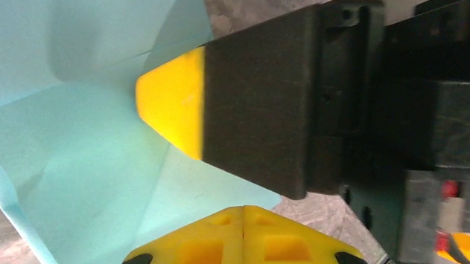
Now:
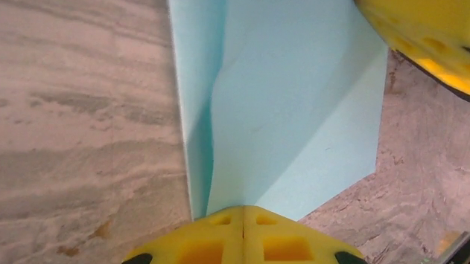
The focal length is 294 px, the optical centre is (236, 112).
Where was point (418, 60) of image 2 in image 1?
hidden
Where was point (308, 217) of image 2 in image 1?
out of view
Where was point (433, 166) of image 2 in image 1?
hidden
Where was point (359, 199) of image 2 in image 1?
hidden
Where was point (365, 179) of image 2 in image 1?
hidden
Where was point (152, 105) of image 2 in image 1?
out of view
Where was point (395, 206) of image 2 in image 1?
hidden
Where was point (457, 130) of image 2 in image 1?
hidden
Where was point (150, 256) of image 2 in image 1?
on the gripper
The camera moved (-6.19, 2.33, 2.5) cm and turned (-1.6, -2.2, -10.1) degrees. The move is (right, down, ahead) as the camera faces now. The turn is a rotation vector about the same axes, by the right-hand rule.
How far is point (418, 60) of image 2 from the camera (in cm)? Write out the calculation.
Same point in image 1: hidden, so can't triangulate
Depth ≈ 11.3 cm
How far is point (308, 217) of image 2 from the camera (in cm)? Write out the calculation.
Same point in image 1: out of view, so can't triangulate
Depth ≈ 12.2 cm
